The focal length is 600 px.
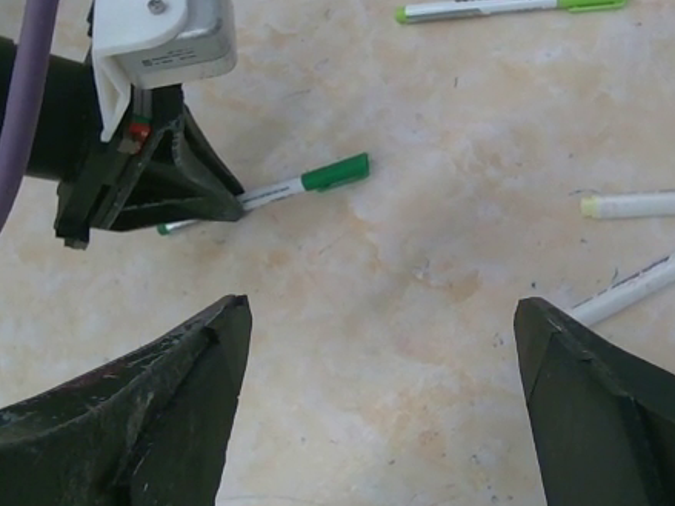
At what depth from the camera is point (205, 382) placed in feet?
0.38

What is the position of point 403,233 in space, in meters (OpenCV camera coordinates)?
(0.039, -0.012, 0.345)

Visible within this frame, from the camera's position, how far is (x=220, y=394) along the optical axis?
0.422 feet

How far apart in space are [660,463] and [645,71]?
312 millimetres

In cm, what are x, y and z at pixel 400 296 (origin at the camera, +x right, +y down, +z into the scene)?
(3.6, 2.4, 33.7)

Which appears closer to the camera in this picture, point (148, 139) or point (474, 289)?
point (148, 139)

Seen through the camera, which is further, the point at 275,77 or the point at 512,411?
the point at 275,77

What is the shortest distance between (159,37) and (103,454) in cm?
17.1

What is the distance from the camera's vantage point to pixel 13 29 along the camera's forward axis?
496 millimetres

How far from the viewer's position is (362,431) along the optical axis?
1.068 ft

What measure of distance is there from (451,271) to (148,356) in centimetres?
24.3

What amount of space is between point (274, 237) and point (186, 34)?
17.2 cm

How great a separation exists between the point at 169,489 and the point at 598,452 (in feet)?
0.22

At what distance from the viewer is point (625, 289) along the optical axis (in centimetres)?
28.9

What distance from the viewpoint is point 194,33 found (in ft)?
0.70

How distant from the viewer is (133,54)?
21.8 centimetres

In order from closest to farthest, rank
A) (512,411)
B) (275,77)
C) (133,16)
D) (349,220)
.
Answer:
(133,16), (512,411), (349,220), (275,77)

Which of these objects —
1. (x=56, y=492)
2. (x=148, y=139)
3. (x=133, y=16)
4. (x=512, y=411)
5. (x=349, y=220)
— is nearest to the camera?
(x=56, y=492)

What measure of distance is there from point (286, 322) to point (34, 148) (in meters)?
0.16

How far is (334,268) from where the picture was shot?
35.4cm

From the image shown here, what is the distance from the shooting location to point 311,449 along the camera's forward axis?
0.33m

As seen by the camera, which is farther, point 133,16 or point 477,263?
point 477,263

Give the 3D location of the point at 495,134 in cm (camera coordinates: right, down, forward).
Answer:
(9.2, -6.9, 34.1)
